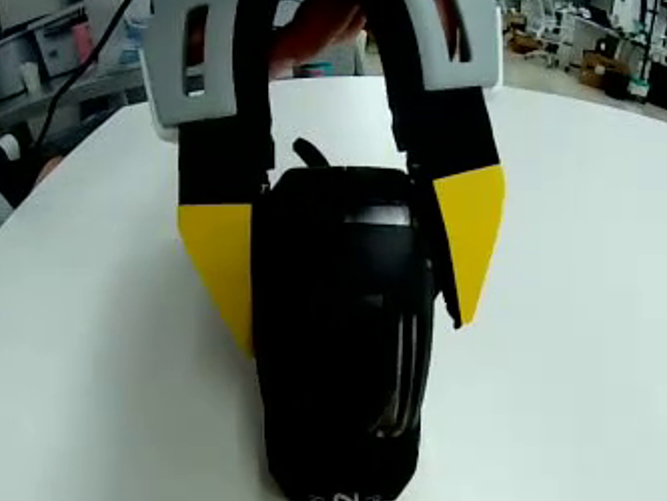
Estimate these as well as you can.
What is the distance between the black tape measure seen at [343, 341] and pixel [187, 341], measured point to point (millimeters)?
112 mm
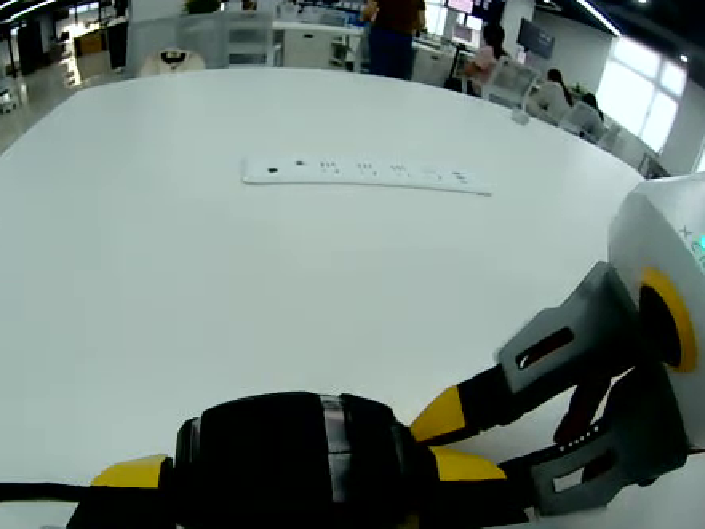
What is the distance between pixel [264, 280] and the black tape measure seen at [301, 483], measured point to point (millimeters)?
167 mm
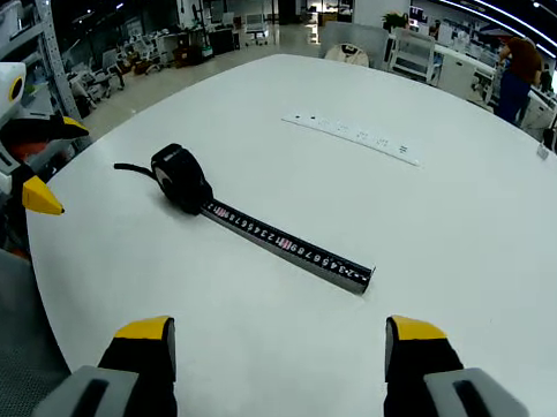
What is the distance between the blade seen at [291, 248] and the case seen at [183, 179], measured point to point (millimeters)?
157 mm
